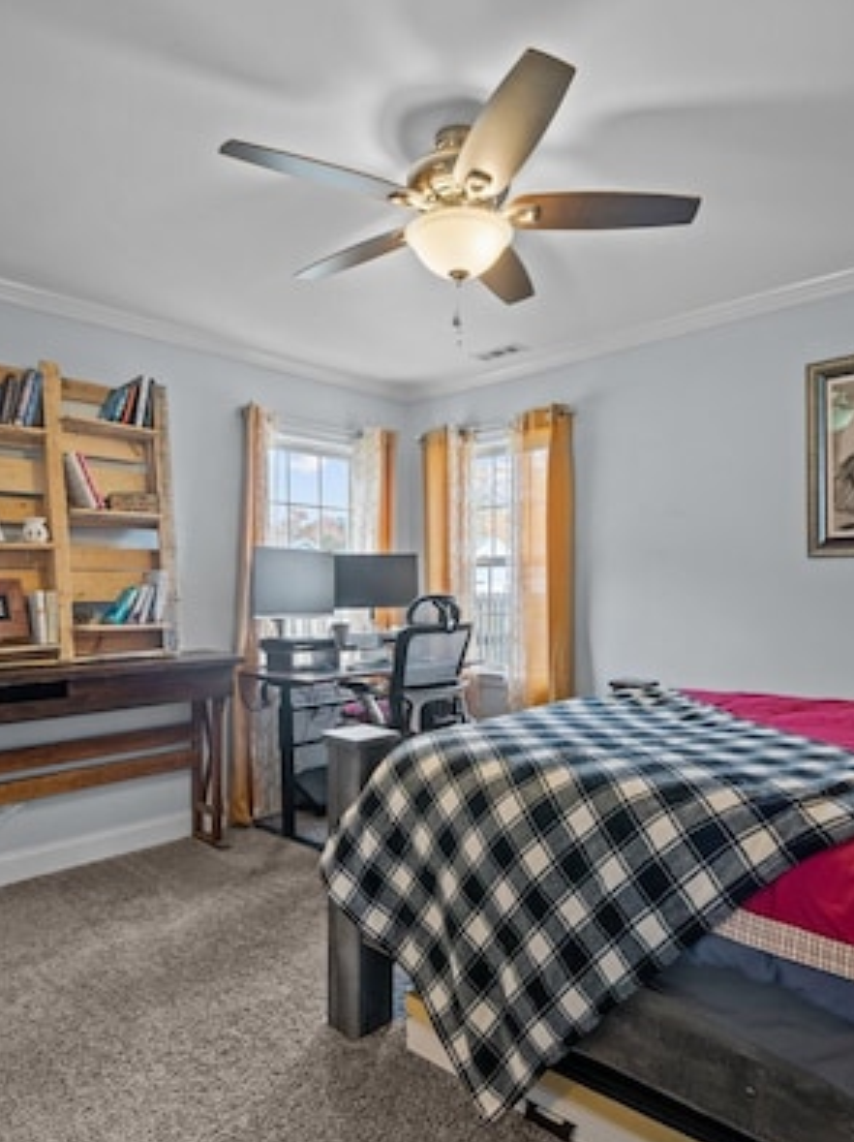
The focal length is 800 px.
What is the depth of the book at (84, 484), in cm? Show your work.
Edge pixels: (65, 453), (95, 510)
Actual size ≈ 27.7 cm
Apparent size = √((95 − 65)² + (510 − 453)²) = 64 px
Depth = focal length × actual size / apparent size = 800 × 27.7 / 64 = 346.2 cm
